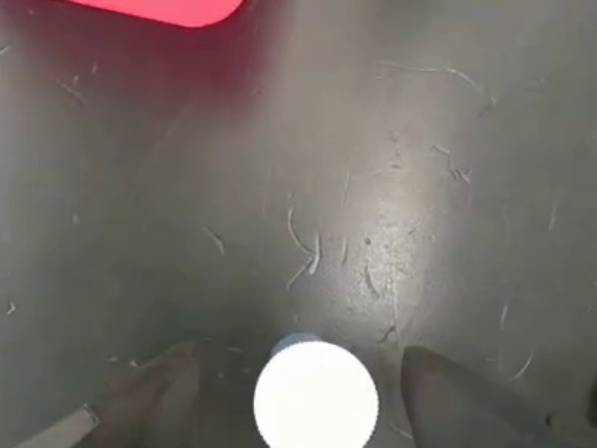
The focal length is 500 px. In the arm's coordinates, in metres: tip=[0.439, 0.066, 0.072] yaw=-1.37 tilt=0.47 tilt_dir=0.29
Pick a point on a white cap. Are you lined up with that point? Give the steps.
White cap: at (316, 402)
Going straight down, the gripper lands at: (302, 365)
Error right in the picture ≈ 0.003 m
Error up in the picture ≈ -0.008 m
Picture right, in the arm's axes = (cos(yaw), sin(yaw)) = (cos(-1.37), sin(-1.37)) = (0.199, -0.980)
Picture up, in the arm's axes = (-sin(yaw), cos(yaw)) = (0.980, 0.199)
Move = error right · picture right + error up · picture up = 0.003 · (0.199, -0.980) + (-0.008) · (0.980, 0.199) = (-0.007, -0.005) m
New position = tip + move = (0.439, 0.066) + (-0.007, -0.005) = (0.432, 0.061) m
Distance to move = √((-0.007)² + (-0.005)²) = 0.009 m
Lined up (within 0.02 m)? 0.009 < 0.02, so yes
